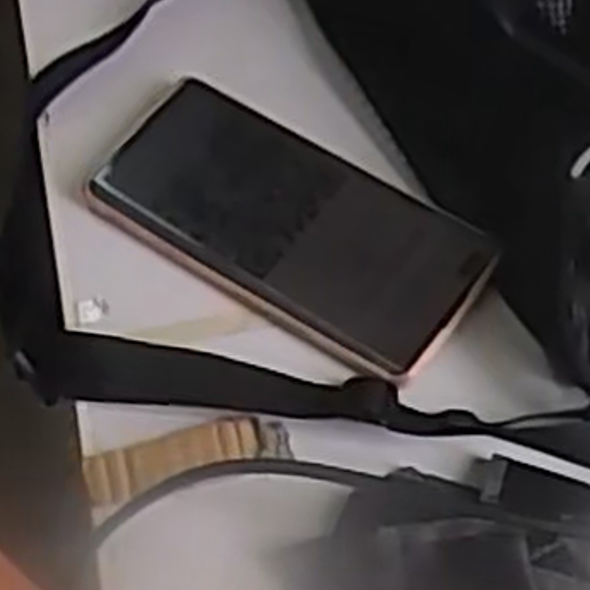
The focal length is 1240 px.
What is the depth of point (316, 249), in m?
0.494
